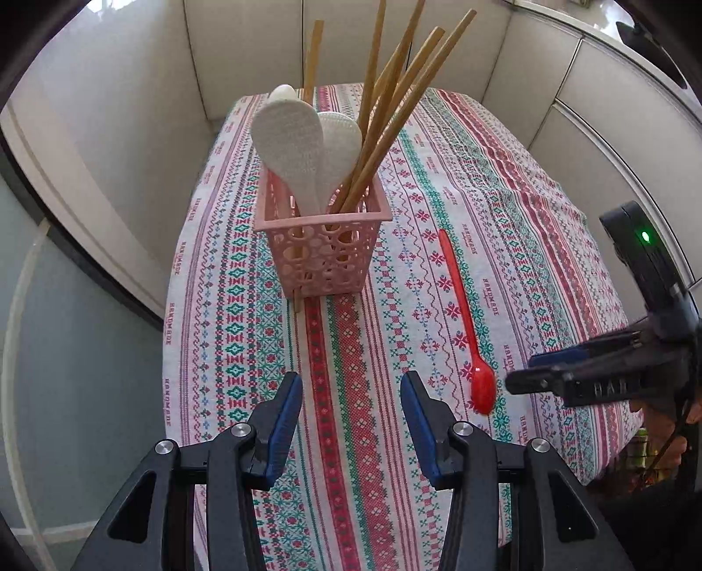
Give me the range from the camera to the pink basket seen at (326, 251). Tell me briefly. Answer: Roughly 17.2 cm.
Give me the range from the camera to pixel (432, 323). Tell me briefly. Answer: Roughly 23.4 cm.
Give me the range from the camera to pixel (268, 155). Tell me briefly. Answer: Roughly 14.8 cm.
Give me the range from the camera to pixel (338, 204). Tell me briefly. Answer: Roughly 17.9 cm.
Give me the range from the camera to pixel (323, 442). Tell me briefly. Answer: Roughly 18.6 cm.
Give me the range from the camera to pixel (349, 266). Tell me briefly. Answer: Roughly 19.7 cm.
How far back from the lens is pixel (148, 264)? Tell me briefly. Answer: Somewhere near 30.5 cm.
